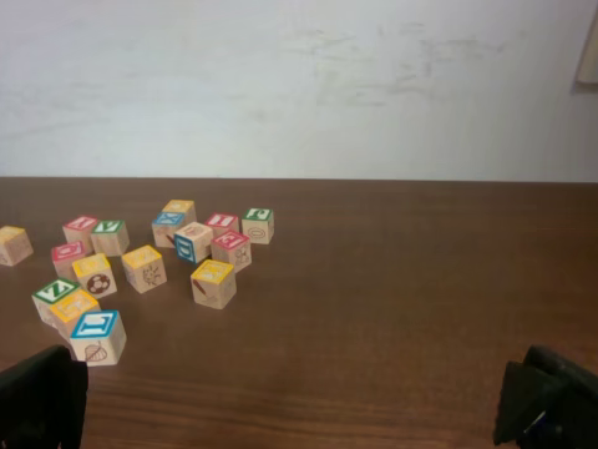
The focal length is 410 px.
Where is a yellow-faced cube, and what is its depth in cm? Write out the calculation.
Position in the image: (92, 267)
Edge pixels: (88, 256), (101, 297)
Size in the image = √((101 − 88)² + (297 − 256)²) = 43 px
Actual size ≈ 4.1 cm
Distance from the camera = focal length × actual size ÷ size in the image = 410 × 4.1 ÷ 43 = 39.1 cm
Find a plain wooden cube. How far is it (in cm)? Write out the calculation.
Position in the image: (214, 286)
Edge pixels: (213, 261), (213, 307)
Size in the image = 307 − 261 = 46 px
Actual size ≈ 4.2 cm
Distance from the camera = focal length × actual size ÷ size in the image = 410 × 4.2 ÷ 46 = 37.4 cm
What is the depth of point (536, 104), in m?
0.543
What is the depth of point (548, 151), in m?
0.573
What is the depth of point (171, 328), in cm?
35.1
